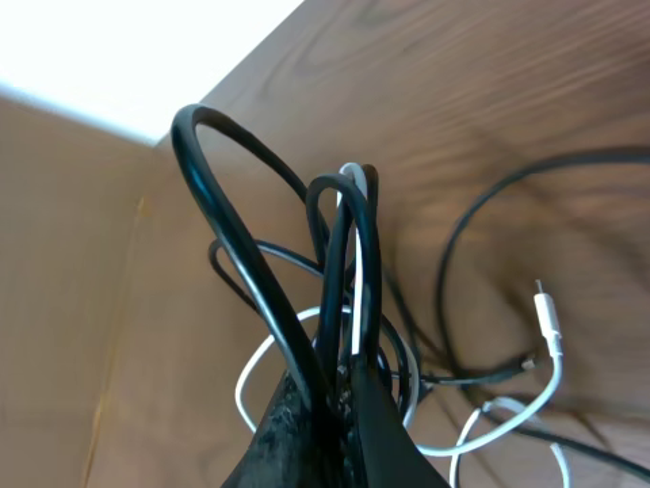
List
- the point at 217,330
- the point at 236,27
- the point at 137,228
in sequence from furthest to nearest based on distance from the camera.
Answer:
the point at 137,228 → the point at 236,27 → the point at 217,330

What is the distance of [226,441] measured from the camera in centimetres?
46.2

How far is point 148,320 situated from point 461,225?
63.4cm

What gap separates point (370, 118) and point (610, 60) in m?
0.190

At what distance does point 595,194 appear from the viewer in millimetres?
226

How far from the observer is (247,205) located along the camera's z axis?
1.800 feet

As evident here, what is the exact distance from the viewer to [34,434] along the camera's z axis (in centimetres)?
80.9

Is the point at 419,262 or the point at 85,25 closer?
the point at 419,262

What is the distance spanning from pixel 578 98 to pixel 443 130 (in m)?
0.091

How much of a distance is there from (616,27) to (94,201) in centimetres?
94.0

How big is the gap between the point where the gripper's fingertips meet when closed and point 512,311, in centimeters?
18.7

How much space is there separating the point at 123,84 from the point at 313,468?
2.921 ft

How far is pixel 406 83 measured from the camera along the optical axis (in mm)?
359

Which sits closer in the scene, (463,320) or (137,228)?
(463,320)

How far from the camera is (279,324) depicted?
0.265 feet

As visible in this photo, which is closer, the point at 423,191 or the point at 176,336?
the point at 423,191

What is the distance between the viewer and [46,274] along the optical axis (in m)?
0.847

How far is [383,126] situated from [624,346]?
0.238 meters

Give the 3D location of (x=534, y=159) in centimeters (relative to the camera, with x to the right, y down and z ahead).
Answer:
(12.1, -4.9, 25.7)

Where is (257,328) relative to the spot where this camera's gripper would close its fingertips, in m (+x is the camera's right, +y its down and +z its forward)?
(-0.068, 0.055, 0.366)

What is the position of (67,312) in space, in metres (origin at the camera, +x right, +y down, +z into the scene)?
(-0.517, 0.137, 0.861)

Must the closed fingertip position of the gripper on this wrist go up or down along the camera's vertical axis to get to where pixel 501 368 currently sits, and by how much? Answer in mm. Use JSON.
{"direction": "down", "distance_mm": 34}

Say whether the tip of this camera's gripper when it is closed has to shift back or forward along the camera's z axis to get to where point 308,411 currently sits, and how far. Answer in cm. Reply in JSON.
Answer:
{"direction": "back", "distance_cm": 1.8}

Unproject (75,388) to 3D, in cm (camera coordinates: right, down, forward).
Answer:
(-49.8, 28.8, 85.8)

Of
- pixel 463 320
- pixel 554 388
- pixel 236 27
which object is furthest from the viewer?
pixel 236 27

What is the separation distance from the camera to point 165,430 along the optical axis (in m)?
0.596

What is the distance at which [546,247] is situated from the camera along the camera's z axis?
0.240 meters
